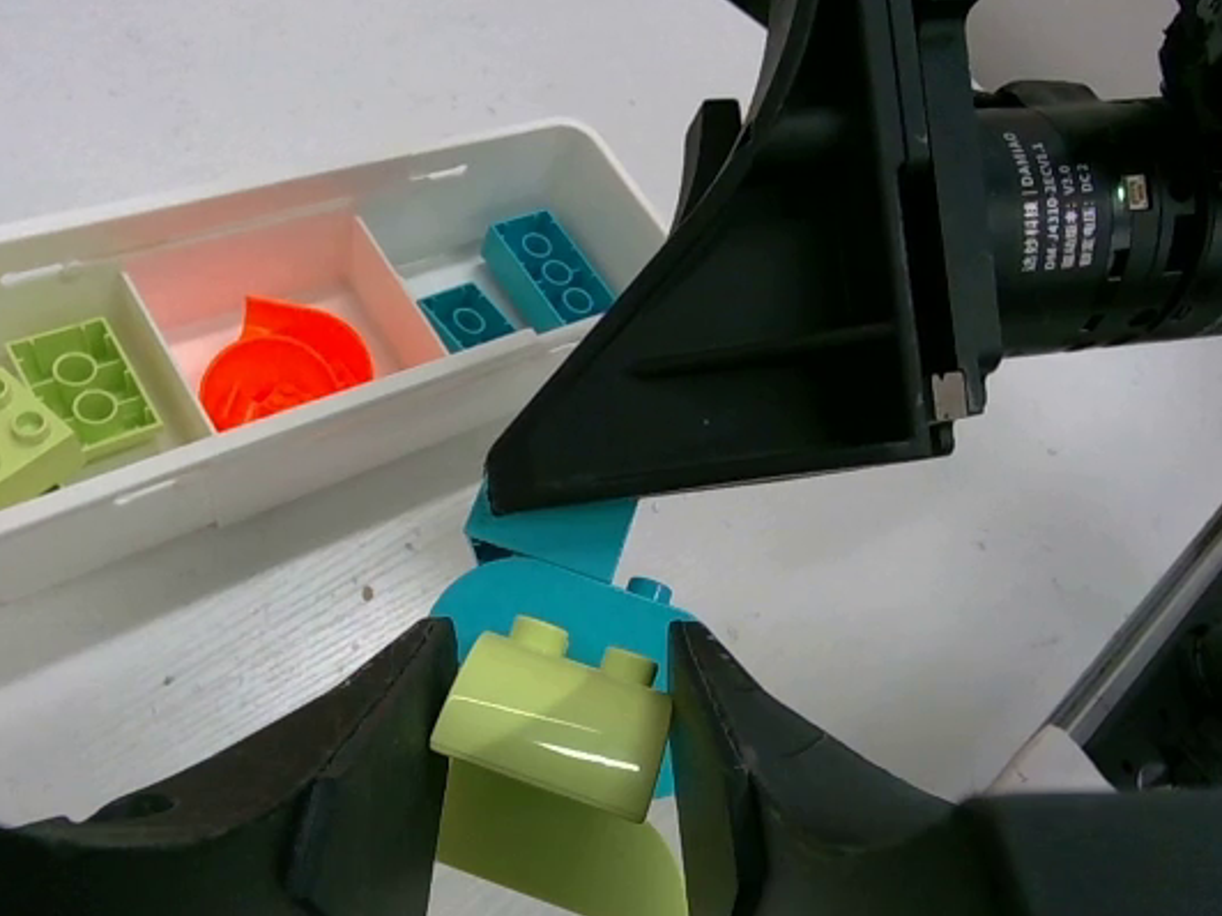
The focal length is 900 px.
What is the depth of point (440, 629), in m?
0.138
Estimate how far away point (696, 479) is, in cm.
17.1
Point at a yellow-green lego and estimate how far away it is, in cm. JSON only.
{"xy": [576, 730], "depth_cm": 12.6}
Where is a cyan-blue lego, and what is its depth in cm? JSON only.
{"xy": [546, 277], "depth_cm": 38.7}
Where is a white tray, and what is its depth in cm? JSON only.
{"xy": [362, 240], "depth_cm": 34.2}
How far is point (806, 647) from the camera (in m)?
0.372
